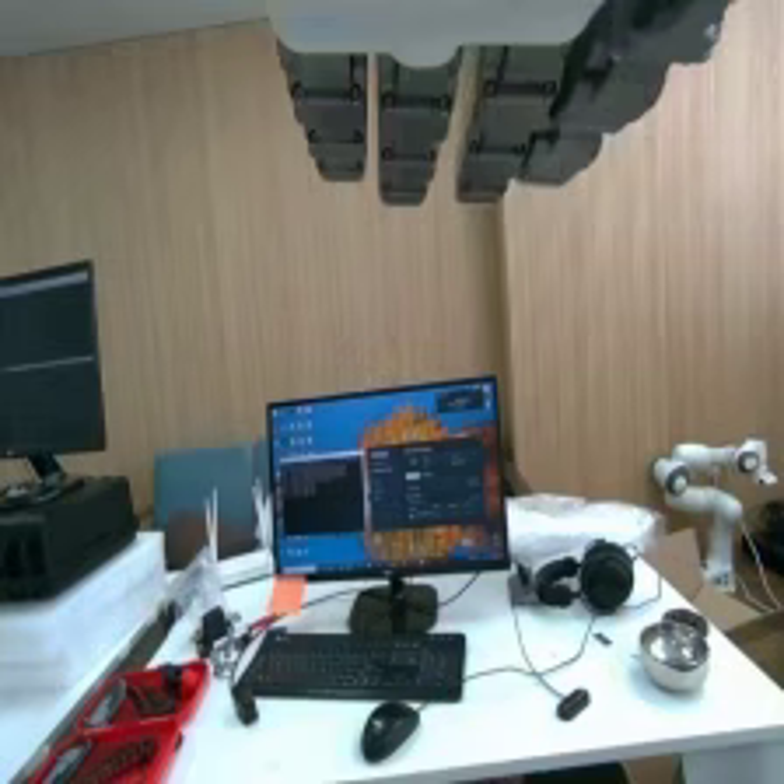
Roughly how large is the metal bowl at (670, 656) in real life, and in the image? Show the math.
Actual size ≈ 10.7 cm
Opposite edges: (642, 656), (708, 656)
Size in the image = 708 - 642 = 66 px
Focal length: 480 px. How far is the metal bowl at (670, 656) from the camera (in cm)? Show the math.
Depth = focal length * actual size / size in the image = 480 * 10.7 / 66 = 77.8 cm
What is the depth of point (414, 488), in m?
1.089
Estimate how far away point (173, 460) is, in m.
2.598
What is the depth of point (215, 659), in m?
1.030
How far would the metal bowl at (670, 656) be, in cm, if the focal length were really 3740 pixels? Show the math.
Depth = focal length * actual size / size in the image = 3740 * 10.7 / 66 = 606.3 cm
